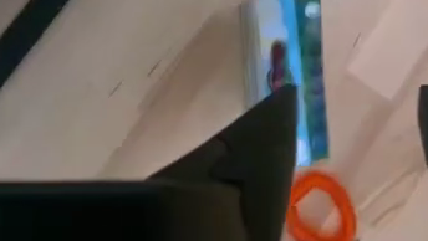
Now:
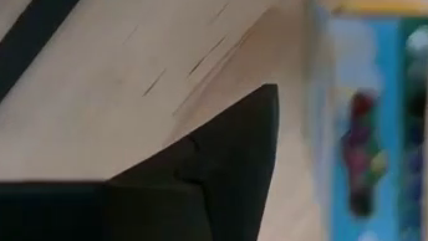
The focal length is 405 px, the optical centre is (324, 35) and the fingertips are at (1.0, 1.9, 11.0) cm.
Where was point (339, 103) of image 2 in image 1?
[264, 51]
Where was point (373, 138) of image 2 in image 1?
[287, 73]
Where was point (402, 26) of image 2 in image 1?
out of view
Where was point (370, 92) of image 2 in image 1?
[283, 41]
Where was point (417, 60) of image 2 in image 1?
[311, 20]
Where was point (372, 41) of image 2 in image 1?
[280, 9]
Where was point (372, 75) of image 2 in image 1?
[283, 30]
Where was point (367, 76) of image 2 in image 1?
[280, 31]
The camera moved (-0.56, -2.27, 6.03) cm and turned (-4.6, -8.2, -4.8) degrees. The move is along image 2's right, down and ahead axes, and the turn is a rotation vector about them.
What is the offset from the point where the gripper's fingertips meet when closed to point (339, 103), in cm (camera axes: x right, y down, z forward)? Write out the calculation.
Same point in image 1: (264, 51)
Lens distortion: small
Without the rotation = (264, 51) rotated by (4.6, 8.2, 4.8) degrees = (323, 16)
Shift in y = 16 − 103 = -87 px
Pixels from centre = 16 − 35 = -19 px
Depth = (focal length × move down − pixels from centre × move ahead) ÷ shift = (405 × (-2.27) − (-19) × 6.03) ÷ (-87) = (-919.35 − (-114.57)) ÷ (-87) = -804.78 ÷ (-87) = 9.3 cm
Right of the camera = (x − centre x) × depth ÷ focal length = (339 − 324) × 9.3 ÷ 405 = 0.3 cm
Down from the camera = (y − centre y) × depth ÷ focal length = (103 − 35) × 9.3 ÷ 405 = 1.6 cm
Offset = (right, down, depth) − fingertips = (0.3, 1.6, 9.3) − (1.0, 1.9, 11.0) = (-0.7, -0.3, -1.7) cm
Would closing now pinch that exact spot? yes
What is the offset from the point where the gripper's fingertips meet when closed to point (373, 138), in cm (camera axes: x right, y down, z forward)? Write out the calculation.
Same point in image 1: (287, 73)
Lens distortion: small
Without the rotation = (287, 73) rotated by (4.6, 8.2, 4.8) degrees = (343, 40)
Shift in y = 40 − 138 = -98 px
Pixels from centre = 40 − 35 = 5 px
Depth = (focal length × move down − pixels from centre × move ahead) ÷ shift = (405 × (-2.27) − 5 × 6.03) ÷ (-98) = (-919.35 − 30.15) ÷ (-98) = -949.5 ÷ (-98) = 9.7 cm
Right of the camera = (x − centre x) × depth ÷ focal length = (373 − 324) × 9.7 ÷ 405 = 1.2 cm
Down from the camera = (y − centre y) × depth ÷ focal length = (138 − 35) × 9.7 ÷ 405 = 2.5 cm
Offset = (right, down, depth) − fingertips = (1.2, 2.5, 9.7) − (1.0, 1.9, 11.0) = (0.2, 0.6, -1.3) cm
Would closing now pinch that exact spot? yes
